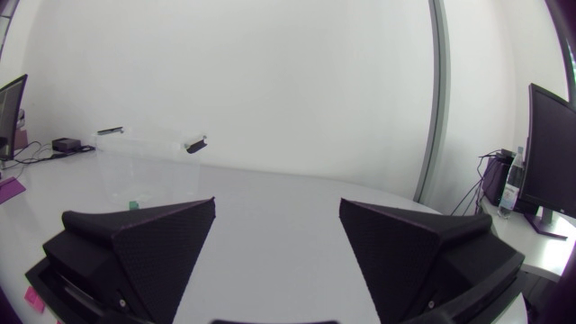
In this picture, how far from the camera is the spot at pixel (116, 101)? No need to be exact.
around 29 in
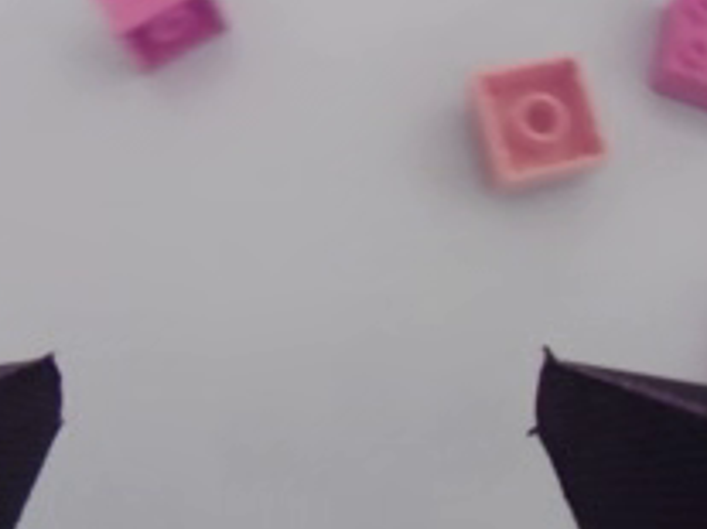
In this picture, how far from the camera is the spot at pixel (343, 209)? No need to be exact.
around 9 in
